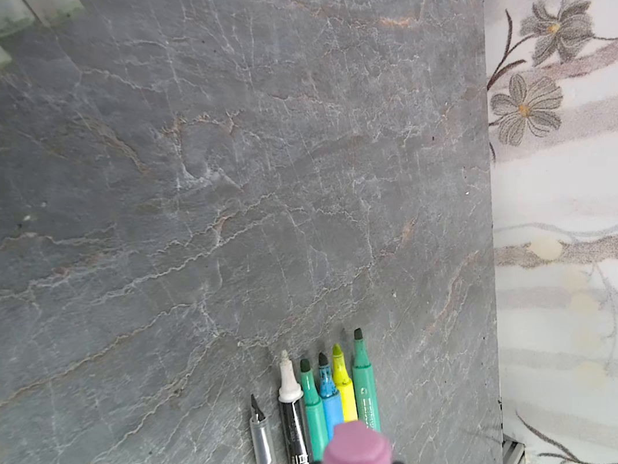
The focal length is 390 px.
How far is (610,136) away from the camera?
0.50 m

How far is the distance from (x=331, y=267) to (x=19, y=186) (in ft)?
0.56

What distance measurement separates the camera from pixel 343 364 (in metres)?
0.26

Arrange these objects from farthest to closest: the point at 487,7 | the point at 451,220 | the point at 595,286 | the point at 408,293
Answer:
the point at 487,7 → the point at 595,286 → the point at 451,220 → the point at 408,293

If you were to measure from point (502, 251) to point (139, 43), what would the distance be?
0.59 meters

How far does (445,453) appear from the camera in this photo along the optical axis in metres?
0.39

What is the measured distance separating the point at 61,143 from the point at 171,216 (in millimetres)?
48

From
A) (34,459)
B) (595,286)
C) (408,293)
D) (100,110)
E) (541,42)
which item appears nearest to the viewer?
(34,459)

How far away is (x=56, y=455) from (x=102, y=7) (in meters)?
0.17

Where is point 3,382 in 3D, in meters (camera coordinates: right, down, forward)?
(-0.103, 0.049, 0.145)

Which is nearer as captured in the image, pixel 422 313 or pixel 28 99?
pixel 28 99

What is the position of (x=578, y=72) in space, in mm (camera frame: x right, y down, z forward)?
(388, -213, 523)

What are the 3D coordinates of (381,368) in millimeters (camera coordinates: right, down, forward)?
(61, 105, 308)

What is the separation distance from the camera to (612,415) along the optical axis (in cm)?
50.8

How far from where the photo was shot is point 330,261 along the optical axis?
27.1 cm

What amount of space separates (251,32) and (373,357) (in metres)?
0.23

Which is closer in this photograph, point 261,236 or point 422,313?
point 261,236

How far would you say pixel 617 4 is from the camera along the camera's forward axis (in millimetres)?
488

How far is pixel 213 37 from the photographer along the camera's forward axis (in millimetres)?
213

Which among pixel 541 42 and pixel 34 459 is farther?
pixel 541 42

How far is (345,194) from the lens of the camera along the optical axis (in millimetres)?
287

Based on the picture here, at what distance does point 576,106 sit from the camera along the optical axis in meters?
0.53

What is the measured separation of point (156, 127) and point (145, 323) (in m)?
0.08
